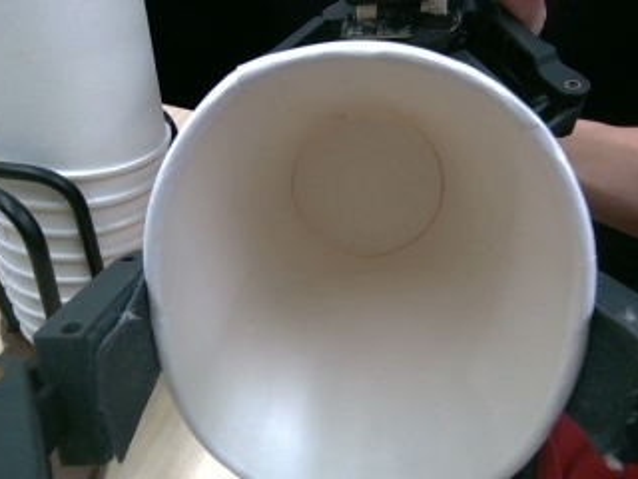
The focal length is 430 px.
Operator: Estimate the distance from the camera to the surface at (635,200). In centimeters, please.
Robot: 30.6 centimetres
Operator: Which one's nearer, the surface at (70,428) or the surface at (403,328)?
Robot: the surface at (70,428)
Operator: distance camera the surface at (168,410)
In centimeters, please.
Robot: 23.0 centimetres
